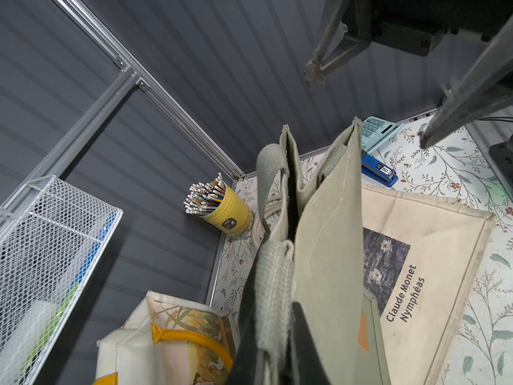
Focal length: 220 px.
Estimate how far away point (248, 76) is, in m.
0.590
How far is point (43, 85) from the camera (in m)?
0.416
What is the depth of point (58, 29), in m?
0.461
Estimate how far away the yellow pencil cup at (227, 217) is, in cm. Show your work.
True size ~ 9.9 cm
Edge pixels: (219, 228), (241, 200)
Size in pixels = sqrt((241 - 219)**2 + (228 - 200)**2) = 36 px
Distance = focal length * true size / size in pixels = 220 * 9.9 / 36 = 60.5 cm
